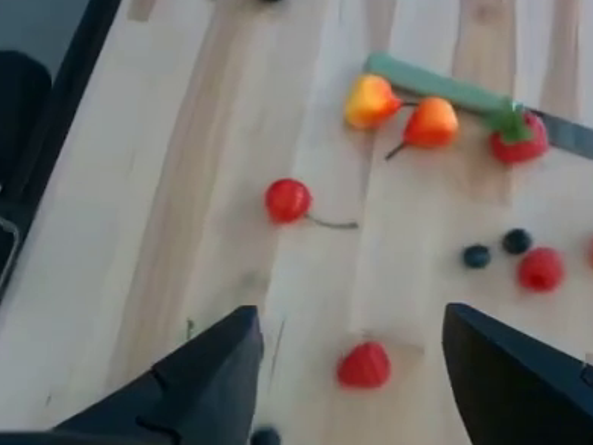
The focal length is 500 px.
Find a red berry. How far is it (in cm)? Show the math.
Position in the image: (364, 365)
Edge pixels: (337, 365), (390, 365)
Size in the image = 390 - 337 = 53 px
Real size ≈ 2.7 cm
Distance = focal length * real size / size in the image = 500 * 2.7 / 53 = 25.5 cm
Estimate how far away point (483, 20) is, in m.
0.346
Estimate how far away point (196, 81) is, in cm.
31.9
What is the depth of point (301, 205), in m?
0.274
